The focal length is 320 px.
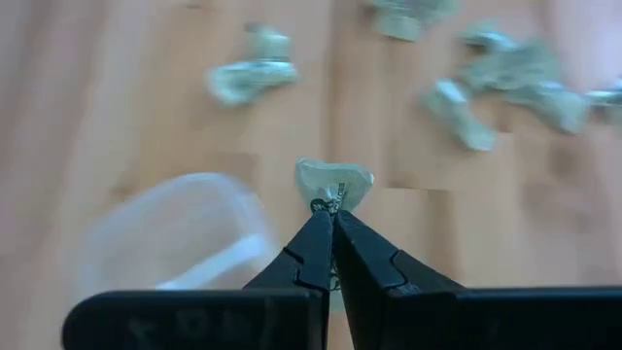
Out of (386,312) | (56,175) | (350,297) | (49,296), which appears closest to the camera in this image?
(386,312)

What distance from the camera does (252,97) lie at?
226 millimetres

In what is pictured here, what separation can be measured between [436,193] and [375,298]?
0.519 feet

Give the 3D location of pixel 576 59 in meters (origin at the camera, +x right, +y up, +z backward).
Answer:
(0.200, 0.085, -0.233)

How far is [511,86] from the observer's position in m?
0.218

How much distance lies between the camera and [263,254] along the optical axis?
200 millimetres

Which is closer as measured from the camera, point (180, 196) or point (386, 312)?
point (386, 312)

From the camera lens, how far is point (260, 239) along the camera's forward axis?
20.2cm

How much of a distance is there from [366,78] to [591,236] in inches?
7.04

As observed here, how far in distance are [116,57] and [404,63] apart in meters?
0.221

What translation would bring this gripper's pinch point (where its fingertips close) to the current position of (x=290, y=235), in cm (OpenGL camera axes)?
(-2.3, -2.1, -9.4)

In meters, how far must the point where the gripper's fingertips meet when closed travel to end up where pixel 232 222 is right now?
0.115

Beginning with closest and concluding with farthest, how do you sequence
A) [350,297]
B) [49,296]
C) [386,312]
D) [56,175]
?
[386,312] < [350,297] < [49,296] < [56,175]

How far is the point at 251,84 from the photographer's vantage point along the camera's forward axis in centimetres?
21.9

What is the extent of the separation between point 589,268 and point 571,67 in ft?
0.472

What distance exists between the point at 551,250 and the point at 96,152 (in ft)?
1.016

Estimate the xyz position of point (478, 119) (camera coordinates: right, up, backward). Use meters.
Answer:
(0.120, 0.038, -0.222)

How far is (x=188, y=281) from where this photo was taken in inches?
7.73

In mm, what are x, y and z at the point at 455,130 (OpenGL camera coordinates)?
(101, 30, -218)

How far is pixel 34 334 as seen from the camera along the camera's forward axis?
0.624 ft

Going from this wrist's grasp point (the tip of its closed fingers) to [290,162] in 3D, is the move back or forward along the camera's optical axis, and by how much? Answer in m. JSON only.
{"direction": "forward", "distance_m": 0.107}

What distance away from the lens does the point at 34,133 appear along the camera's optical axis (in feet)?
0.742

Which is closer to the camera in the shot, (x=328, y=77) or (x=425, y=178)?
(x=425, y=178)

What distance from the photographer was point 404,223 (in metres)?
0.204

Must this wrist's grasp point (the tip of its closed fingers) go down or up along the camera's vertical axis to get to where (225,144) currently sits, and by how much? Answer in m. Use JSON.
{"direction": "up", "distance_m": 0.039}

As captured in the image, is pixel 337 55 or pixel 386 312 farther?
pixel 337 55

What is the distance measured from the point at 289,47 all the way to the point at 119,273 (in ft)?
0.644
